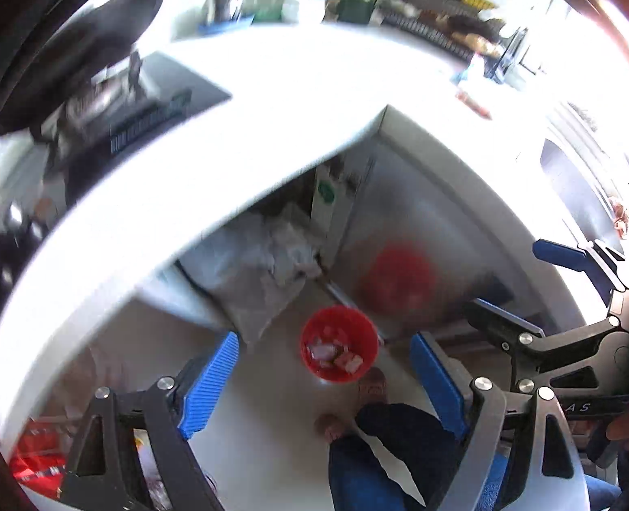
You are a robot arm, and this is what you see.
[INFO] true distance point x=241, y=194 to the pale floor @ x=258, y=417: 83.2 centimeters.
